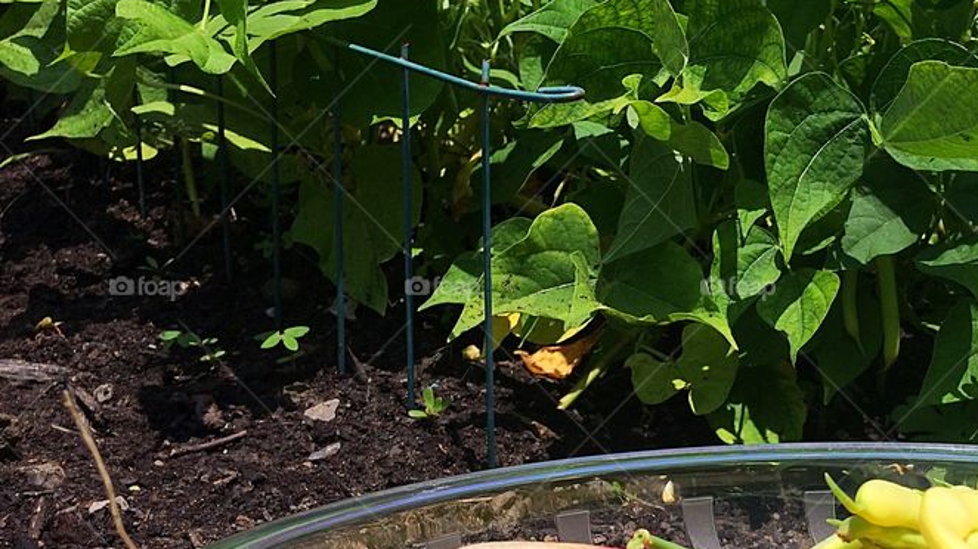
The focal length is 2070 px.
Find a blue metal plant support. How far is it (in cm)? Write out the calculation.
Position in the image: (408, 208)
Opposite edges: (443, 73), (488, 465)
Size in the image = √((488 − 443)² + (465 − 73)²) = 395 px
Actual size ≈ 19.8 cm
Distance = focal length × actual size ÷ size in the image = 2070 × 19.8 ÷ 395 = 103.8 cm
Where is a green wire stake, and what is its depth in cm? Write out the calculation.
Position in the image: (488, 279)
Opposite edges: (485, 61), (491, 468)
Size in the image = √((491 − 485)² + (468 − 61)²) = 407 px
Actual size ≈ 21.0 cm
Distance = focal length × actual size ÷ size in the image = 2070 × 21.0 ÷ 407 = 106.8 cm
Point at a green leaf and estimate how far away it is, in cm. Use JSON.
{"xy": [972, 111], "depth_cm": 97.2}
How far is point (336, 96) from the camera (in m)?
1.178
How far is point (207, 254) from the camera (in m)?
1.276
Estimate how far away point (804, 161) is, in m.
1.027
